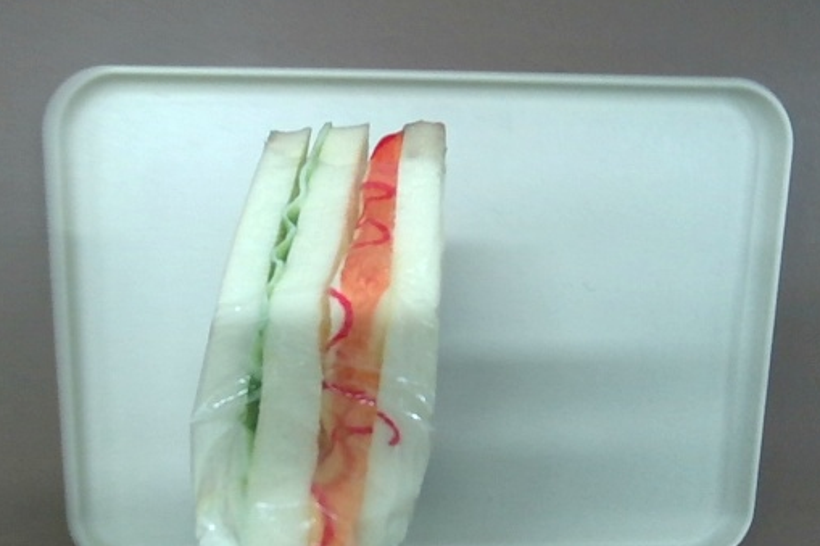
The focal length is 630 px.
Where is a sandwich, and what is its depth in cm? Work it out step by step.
Position in the image: (313, 409)
Opposite edges: (196, 406), (431, 415)
Size in pixels = sqrt((431 - 196)^2 + (415 - 406)^2) = 235 px
Real size: about 4.3 cm
Distance = focal length * real size / size in pixels = 630 * 4.3 / 235 = 11.5 cm
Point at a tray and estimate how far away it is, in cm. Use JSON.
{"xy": [614, 203], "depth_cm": 33.2}
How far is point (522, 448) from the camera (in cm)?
34.8
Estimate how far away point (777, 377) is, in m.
0.350
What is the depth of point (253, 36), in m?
0.314
